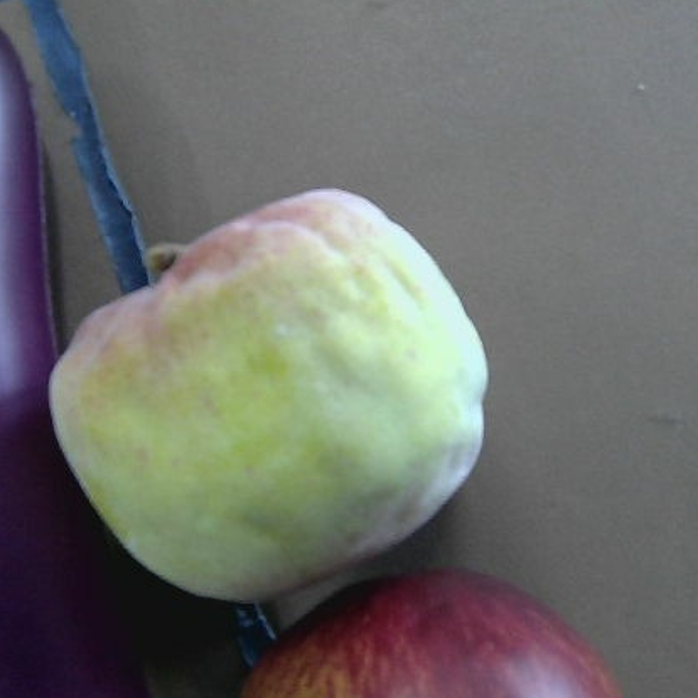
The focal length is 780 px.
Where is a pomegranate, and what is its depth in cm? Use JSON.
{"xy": [437, 683], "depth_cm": 12.1}
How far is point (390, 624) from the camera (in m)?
0.13
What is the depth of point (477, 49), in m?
0.20
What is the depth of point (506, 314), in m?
0.19
